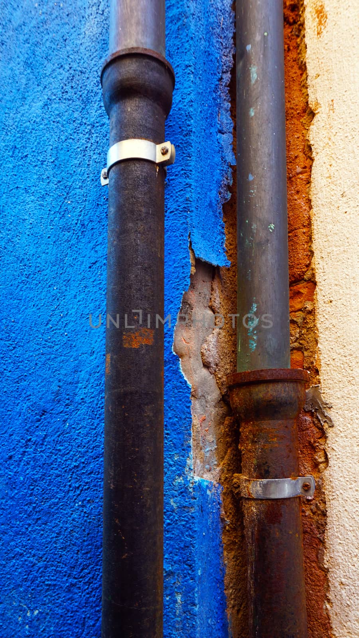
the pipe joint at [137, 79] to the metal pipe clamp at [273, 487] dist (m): 0.8
